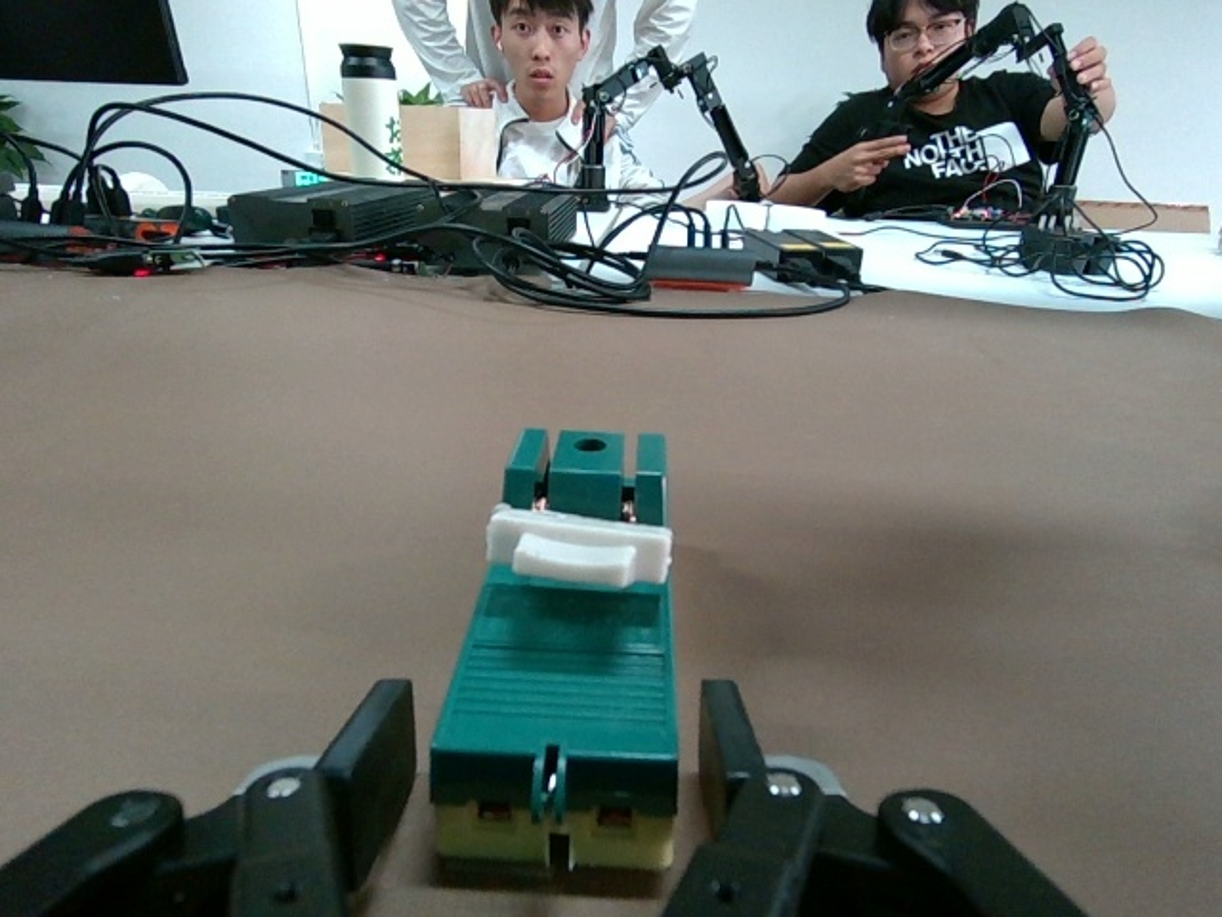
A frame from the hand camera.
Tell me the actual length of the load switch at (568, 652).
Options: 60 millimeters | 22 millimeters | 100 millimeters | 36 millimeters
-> 100 millimeters
